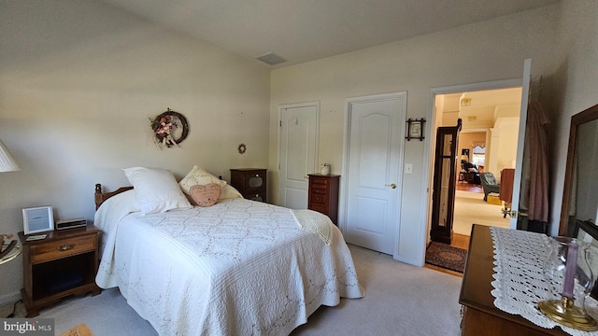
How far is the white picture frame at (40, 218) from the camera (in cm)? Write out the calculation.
Endpoints: (22, 221), (53, 218)
True size ≈ 25.6 cm
Apparent size = √((53 - 22)² + (221 - 218)²) = 31 px
Focal length ≈ 260 px
Distance from the camera = focal length × true size / apparent size = 260 × 25.6 / 31 = 214.7 cm
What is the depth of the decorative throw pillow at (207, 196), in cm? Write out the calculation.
Endpoints: (189, 193), (221, 193)
True size ≈ 34.9 cm
Apparent size = 221 - 189 = 32 px
Distance from the camera = focal length × true size / apparent size = 260 × 34.9 / 32 = 283.6 cm
